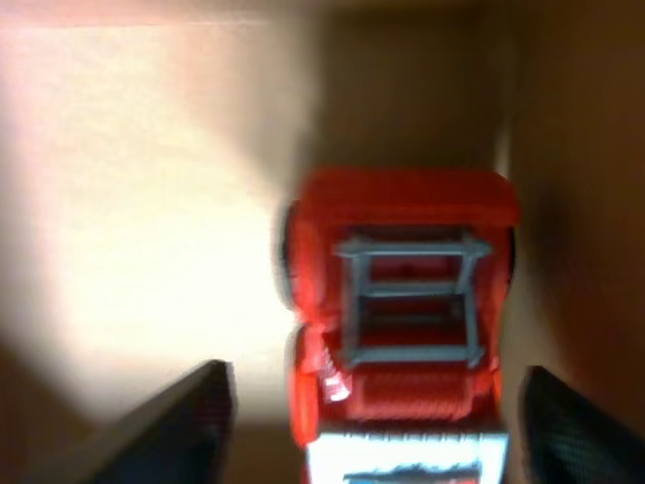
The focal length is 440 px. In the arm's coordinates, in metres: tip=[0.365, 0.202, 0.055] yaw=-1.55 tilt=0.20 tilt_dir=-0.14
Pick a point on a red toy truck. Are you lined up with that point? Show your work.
Red toy truck: pixel (399, 239)
Where the gripper would land: (370, 400)
Offset right in the picture ≈ 0.006 m
Offset up in the picture ≈ 0.036 m
Picture right, in the arm's axes = (cos(yaw), sin(yaw)) = (cos(-1.55), sin(-1.55)) = (0.021, -1.000)
Picture up, in the arm's axes = (-sin(yaw), cos(yaw)) = (1.000, 0.021)
Move = offset right * picture right + offset up * picture up = 0.006 * (0.021, -1.000) + 0.036 * (1.000, 0.021) = (0.036, -0.005) m
Target = tip + move = (0.365, 0.202) + (0.036, -0.005) = (0.401, 0.197) m
Distance to move = sqrt(0.036^2 + (-0.005)^2) = 0.036 m
Lined up (within 0.02 m)? 0.036 >= 0.02, so no
